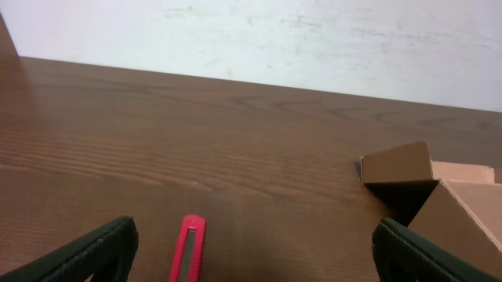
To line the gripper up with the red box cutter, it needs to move 2.4 inches left.
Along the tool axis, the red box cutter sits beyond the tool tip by 3.4 inches.
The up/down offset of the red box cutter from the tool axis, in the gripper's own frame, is 5.2 inches down.
